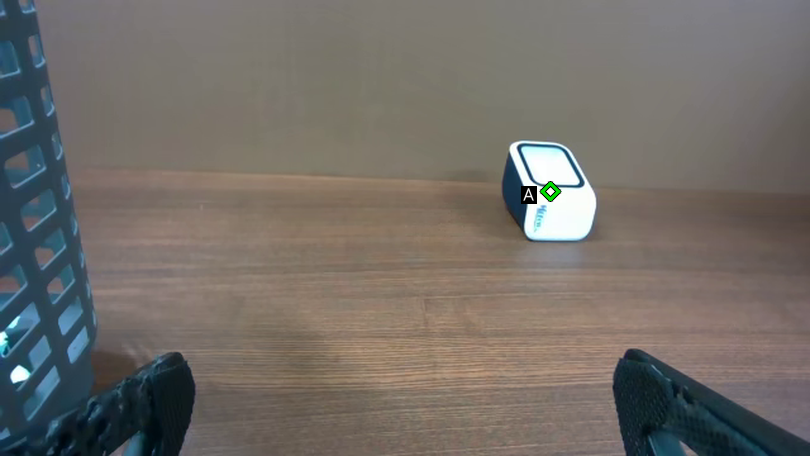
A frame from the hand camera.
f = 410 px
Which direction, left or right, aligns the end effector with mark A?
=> Compared with the jaws, mark A is off to the right.
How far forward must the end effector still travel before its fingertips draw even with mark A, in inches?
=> For the fingertips to be even with mark A, the arm must advance 15.2 inches.
